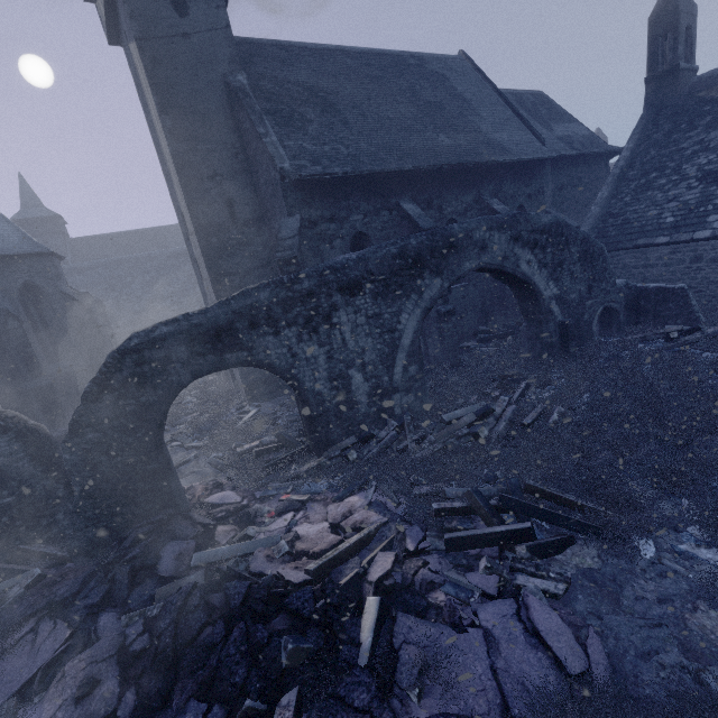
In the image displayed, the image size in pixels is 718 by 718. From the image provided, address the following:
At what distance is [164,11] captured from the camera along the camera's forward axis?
11.0 m

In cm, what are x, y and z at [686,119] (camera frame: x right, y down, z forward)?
(1383, -1013, 1518)

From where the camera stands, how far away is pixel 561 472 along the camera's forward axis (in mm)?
6316

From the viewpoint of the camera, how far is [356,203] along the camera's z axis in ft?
39.9

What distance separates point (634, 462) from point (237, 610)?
21.6 feet

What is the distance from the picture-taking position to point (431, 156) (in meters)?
13.5

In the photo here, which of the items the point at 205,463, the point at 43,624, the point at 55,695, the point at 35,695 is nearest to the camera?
the point at 55,695

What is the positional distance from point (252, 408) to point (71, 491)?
617 cm

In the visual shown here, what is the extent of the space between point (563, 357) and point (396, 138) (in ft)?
32.3

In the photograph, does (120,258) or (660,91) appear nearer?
(660,91)

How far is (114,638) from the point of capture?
15.1ft

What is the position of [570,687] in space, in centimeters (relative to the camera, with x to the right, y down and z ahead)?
(207, 321, 351)

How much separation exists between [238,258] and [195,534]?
30.7 feet

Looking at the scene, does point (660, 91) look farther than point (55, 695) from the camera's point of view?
Yes

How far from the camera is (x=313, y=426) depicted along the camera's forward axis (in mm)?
8172

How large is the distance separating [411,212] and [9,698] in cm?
1387

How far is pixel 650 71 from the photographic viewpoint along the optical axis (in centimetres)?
1652

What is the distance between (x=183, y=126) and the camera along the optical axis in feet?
37.8

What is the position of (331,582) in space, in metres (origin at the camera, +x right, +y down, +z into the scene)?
(-0.35, 2.82, 4.52)

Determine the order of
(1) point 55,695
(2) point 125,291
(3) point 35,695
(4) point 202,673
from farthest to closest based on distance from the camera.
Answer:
1. (2) point 125,291
2. (3) point 35,695
3. (1) point 55,695
4. (4) point 202,673

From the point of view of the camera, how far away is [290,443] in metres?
8.98

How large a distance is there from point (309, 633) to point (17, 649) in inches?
171
